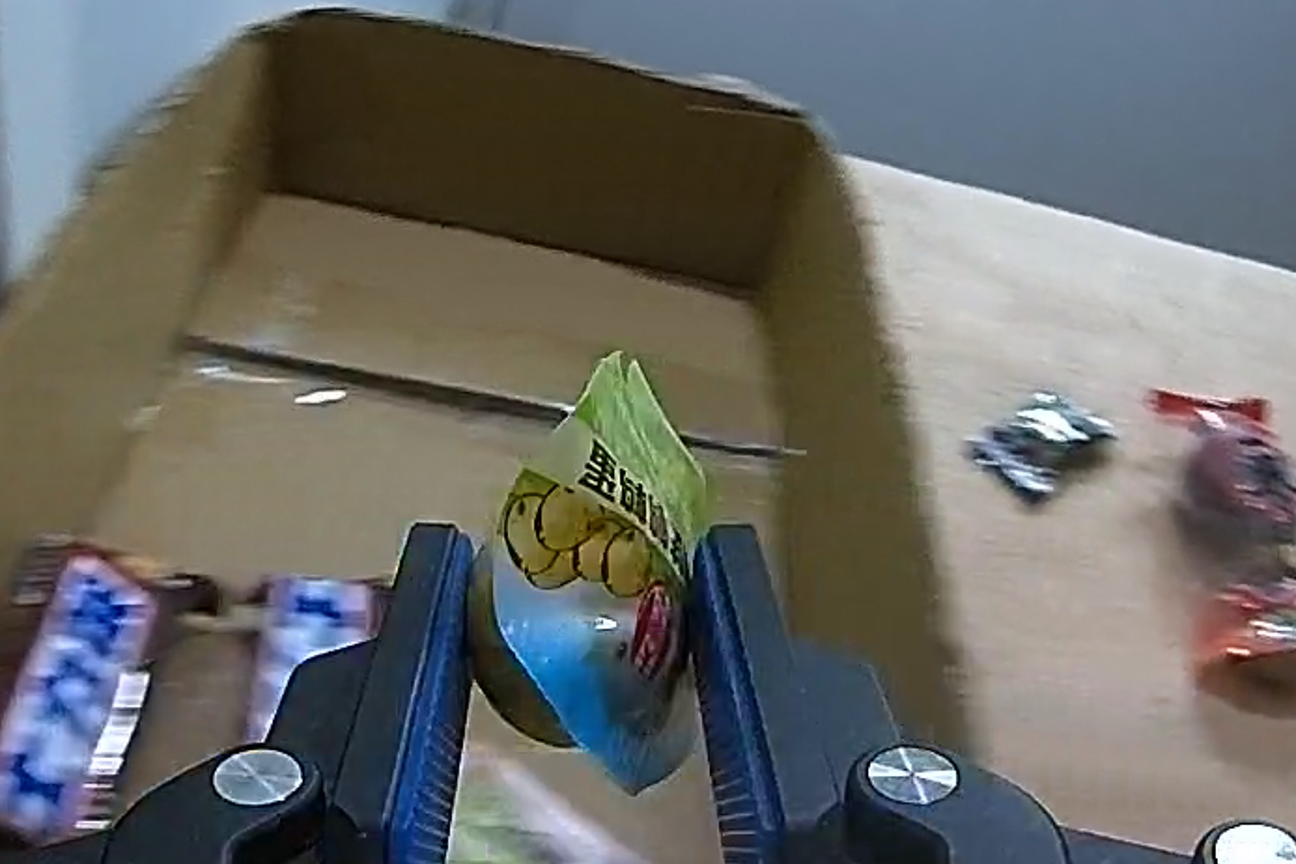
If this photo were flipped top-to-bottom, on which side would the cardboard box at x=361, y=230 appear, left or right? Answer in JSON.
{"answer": "left"}
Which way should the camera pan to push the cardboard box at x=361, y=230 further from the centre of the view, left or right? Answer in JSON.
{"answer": "right"}
